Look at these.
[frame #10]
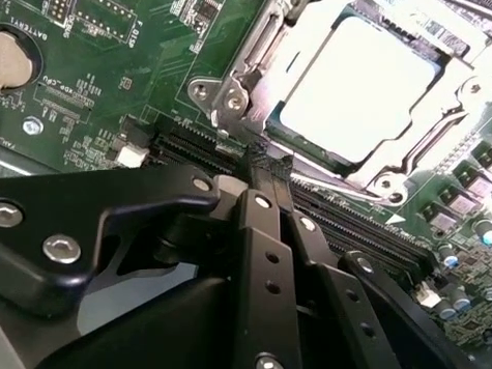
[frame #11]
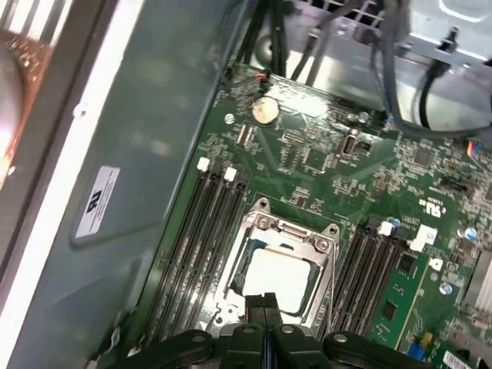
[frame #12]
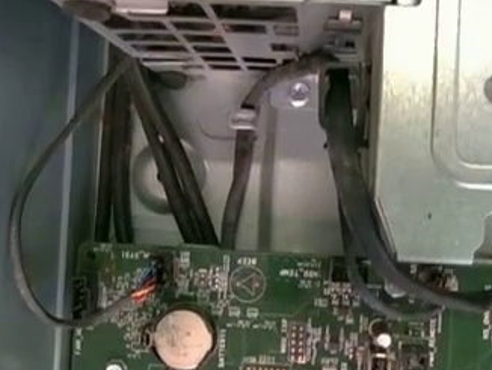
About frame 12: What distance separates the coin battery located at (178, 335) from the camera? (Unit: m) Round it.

0.20 metres.

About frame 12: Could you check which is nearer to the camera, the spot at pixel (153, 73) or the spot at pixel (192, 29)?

The spot at pixel (192, 29).

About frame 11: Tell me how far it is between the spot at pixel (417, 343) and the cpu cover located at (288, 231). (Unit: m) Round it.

0.13 metres.

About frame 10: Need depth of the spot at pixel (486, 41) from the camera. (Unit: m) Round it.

0.14 metres.

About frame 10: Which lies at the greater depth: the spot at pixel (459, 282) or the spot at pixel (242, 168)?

The spot at pixel (459, 282).

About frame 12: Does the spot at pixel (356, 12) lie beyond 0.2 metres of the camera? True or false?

False.

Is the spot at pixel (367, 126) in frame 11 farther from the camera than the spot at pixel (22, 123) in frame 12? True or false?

True.

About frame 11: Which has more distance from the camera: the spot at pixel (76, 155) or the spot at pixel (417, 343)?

The spot at pixel (417, 343).

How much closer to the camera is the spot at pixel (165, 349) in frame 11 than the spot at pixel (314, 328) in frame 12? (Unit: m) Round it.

0.11 metres.

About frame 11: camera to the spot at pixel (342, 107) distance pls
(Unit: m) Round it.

0.23 metres.

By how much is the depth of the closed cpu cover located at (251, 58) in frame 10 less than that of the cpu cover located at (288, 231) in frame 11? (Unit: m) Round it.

0.08 metres.

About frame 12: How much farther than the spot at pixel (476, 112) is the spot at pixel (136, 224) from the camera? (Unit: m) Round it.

0.11 metres.

